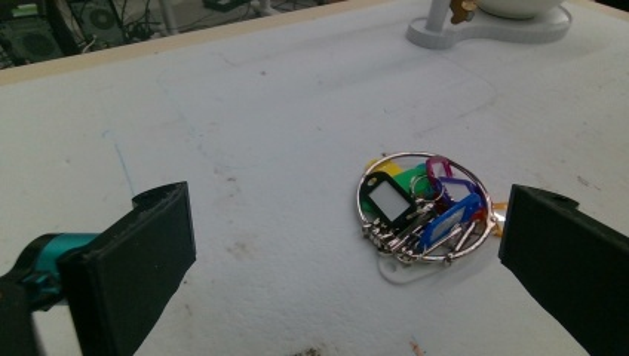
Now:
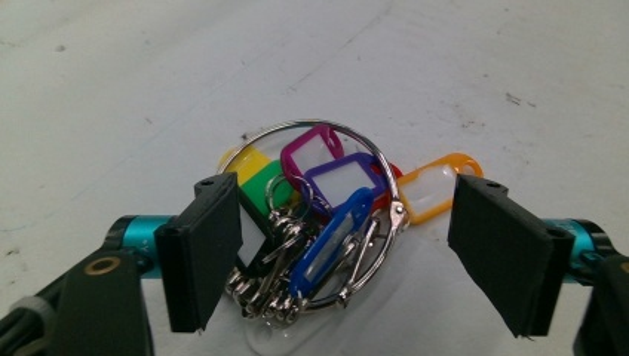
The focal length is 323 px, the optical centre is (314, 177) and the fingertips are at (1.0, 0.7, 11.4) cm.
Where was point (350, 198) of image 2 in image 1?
[465, 198]
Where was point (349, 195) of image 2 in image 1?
[465, 196]
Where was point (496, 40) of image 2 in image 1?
[574, 141]
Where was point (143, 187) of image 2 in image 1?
[314, 166]
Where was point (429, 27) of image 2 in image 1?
[522, 120]
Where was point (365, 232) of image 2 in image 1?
[468, 226]
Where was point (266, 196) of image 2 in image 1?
[410, 185]
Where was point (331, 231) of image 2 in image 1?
[452, 213]
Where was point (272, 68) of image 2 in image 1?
[405, 119]
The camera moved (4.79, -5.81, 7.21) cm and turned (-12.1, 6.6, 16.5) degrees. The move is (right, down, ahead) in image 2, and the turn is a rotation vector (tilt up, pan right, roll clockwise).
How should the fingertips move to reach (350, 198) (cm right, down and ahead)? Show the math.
In image 1: (465, 198)
Lens distortion: small
Without the rotation = (465, 198) rotated by (12.1, -6.6, -16.5) degrees = (415, 93)
Shift in y = 93 - 198 = -105 px
Pixels from centre = 93 - 177 = -84 px
Depth = (focal length * move down - pixels from centre * move ahead) / shift = (323 * (-5.81) - (-84) * 7.21) / (-105) = (-1876.63 - (-605.64)) / (-105) = -1270.99 / (-105) = 12.1 cm
Right of the camera = (x - centre x) * depth / focal length = (350 - 314) * 12.1 / 323 = 1.3 cm
Down from the camera = (y - centre y) * depth / focal length = (198 - 177) * 12.1 / 323 = 0.8 cm
From the fingertips = (right, down, depth) - fingertips = (1.3, 0.8, 12.1) - (1.0, 0.7, 11.4) = (0.3, 0.1, 0.7) cm
Is that point where the fingertips would close? maybe
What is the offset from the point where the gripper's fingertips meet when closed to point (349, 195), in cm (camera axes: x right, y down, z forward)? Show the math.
In image 1: (465, 196)
Lens distortion: small
Without the rotation = (465, 196) rotated by (12.1, -6.6, -16.5) degrees = (415, 91)
Shift in y = 91 - 195 = -104 px
Pixels from centre = 91 - 177 = -86 px
Depth = (focal length * move down - pixels from centre * move ahead) / shift = (323 * (-5.81) - (-86) * 7.21) / (-104) = (-1876.63 - (-620.06)) / (-104) = -1256.57 / (-104) = 12.1 cm
Right of the camera = (x - centre x) * depth / focal length = (349 - 314) * 12.1 / 323 = 1.3 cm
Down from the camera = (y - centre y) * depth / focal length = (195 - 177) * 12.1 / 323 = 0.7 cm
From the fingertips = (right, down, depth) - fingertips = (1.3, 0.7, 12.1) - (1.0, 0.7, 11.4) = (0.3, 0.0, 0.7) cm
Is that point where the fingertips would close? maybe
